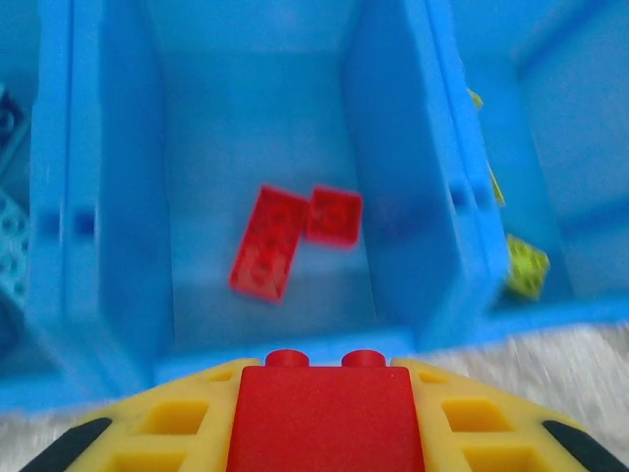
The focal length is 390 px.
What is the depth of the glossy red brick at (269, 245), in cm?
23.5
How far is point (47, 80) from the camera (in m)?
0.14
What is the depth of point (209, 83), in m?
0.27
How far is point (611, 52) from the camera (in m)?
0.24
